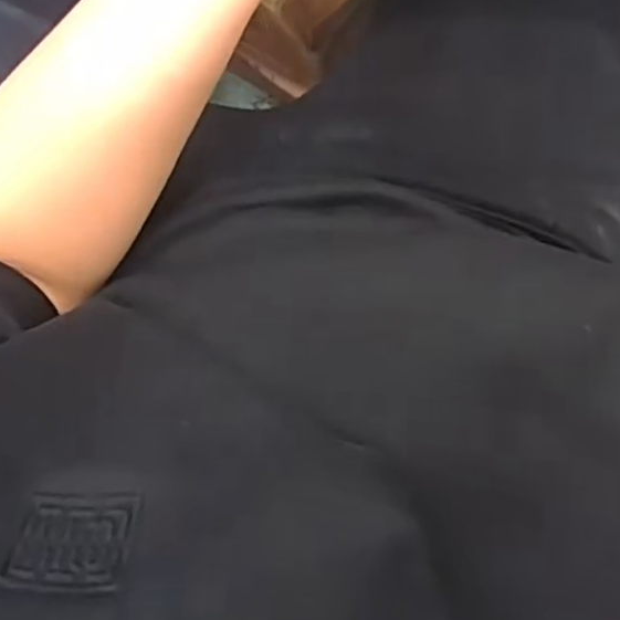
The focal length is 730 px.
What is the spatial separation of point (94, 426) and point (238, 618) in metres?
0.079

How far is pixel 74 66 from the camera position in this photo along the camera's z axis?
312 millimetres

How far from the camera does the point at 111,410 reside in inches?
10.25

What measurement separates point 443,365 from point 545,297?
0.057 metres

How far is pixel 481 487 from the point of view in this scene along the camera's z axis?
27.0 centimetres

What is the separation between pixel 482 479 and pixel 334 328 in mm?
80

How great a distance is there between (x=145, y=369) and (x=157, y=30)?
0.485 feet

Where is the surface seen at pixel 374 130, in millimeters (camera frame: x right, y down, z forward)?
(44, -128, 507)

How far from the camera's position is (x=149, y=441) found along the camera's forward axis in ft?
0.831

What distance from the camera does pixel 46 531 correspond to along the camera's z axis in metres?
0.225

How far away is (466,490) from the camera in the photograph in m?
0.269

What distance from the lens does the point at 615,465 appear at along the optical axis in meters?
0.275

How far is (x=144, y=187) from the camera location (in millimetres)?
359

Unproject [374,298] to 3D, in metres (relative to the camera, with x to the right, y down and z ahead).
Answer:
(0.027, -0.008, 0.332)

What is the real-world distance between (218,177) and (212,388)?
20.4 cm

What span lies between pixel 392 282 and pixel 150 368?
0.395ft

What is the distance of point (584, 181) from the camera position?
0.471 m

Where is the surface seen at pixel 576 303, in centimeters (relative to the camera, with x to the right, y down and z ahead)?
(10.7, -0.7, 32.0)
